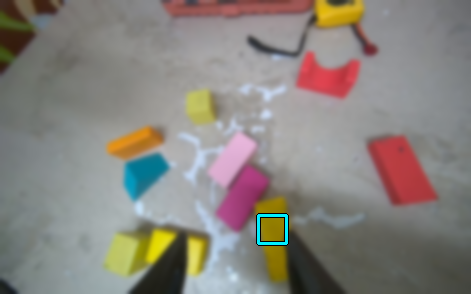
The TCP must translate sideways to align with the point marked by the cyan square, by 1.4 inches right.
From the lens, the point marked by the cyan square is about 6.0 inches away.
